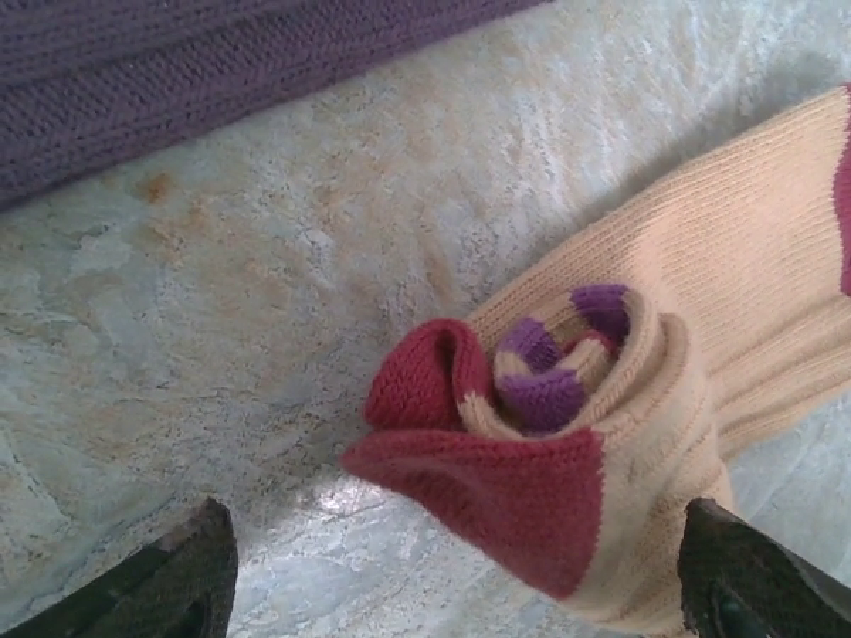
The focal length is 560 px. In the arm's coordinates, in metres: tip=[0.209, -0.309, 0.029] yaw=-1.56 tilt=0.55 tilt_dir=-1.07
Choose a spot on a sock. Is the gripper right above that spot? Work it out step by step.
Sock: pixel (559, 421)
Spot straight below the gripper: (459, 534)
Offset right in the picture ~ 0.018 m
Offset up in the picture ~ 0.019 m
Picture right, in the arm's axes = (cos(yaw), sin(yaw)) = (cos(-1.56), sin(-1.56)) = (0.011, -1.000)
Picture up, in the arm's axes = (-sin(yaw), cos(yaw)) = (1.000, 0.011)
Move = offset right * picture right + offset up * picture up = 0.018 * (0.011, -1.000) + 0.019 * (1.000, 0.011) = (0.019, -0.018) m
Goal = tip + move = (0.209, -0.309) + (0.019, -0.018) = (0.228, -0.327) m
Length of the move = sqrt(0.019**2 + (-0.018)**2) = 0.026 m
Lined up (within 0.02 m)? 0.026 >= 0.02, so no
